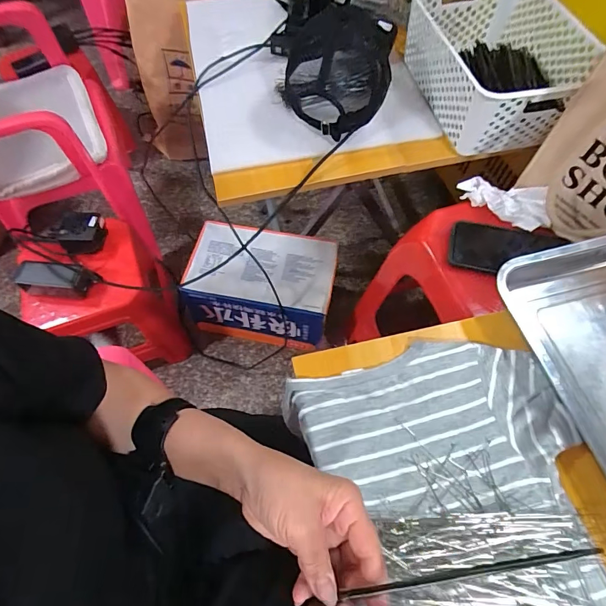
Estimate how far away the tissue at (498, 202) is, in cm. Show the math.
Edge pixels: (459, 196), (546, 210)
True size ≈ 13.1 cm
Apparent size = √((546 - 459)² + (210 - 196)²) = 88 px
Focal length ≈ 400 px
Distance = focal length · true size / apparent size = 400 · 13.1 / 88 = 59.5 cm
